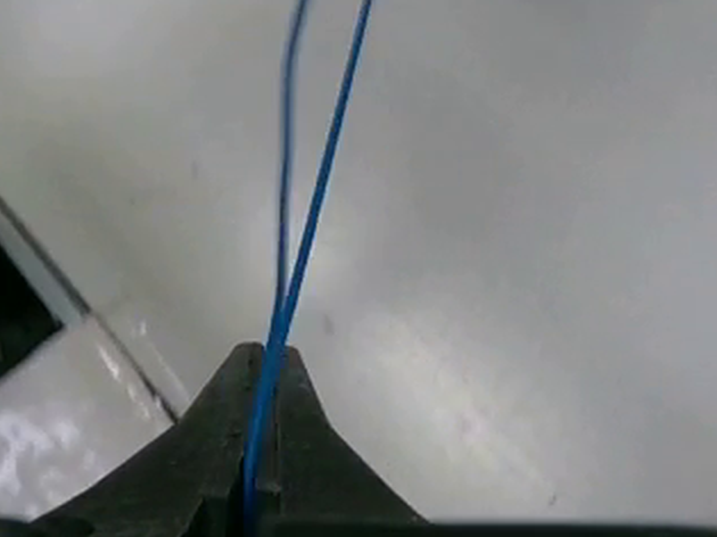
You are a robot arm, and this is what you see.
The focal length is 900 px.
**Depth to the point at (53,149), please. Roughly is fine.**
approximately 50cm

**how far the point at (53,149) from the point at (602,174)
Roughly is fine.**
approximately 30cm

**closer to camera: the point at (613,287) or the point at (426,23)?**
the point at (613,287)

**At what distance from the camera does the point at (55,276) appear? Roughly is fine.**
approximately 48cm

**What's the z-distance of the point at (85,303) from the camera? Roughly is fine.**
approximately 47cm

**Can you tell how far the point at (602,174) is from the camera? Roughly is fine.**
approximately 44cm

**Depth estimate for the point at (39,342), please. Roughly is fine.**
approximately 46cm

